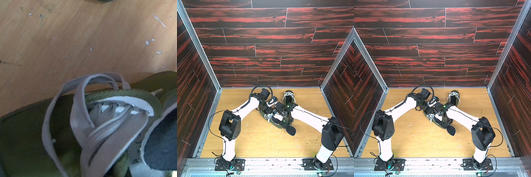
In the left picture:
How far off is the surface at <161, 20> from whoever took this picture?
about 20.1cm

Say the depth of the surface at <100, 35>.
about 19.8cm

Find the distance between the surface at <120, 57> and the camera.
about 20.1cm

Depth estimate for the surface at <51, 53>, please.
about 19.7cm

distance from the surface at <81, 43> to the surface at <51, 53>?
about 4.6cm

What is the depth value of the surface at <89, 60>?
about 19.9cm

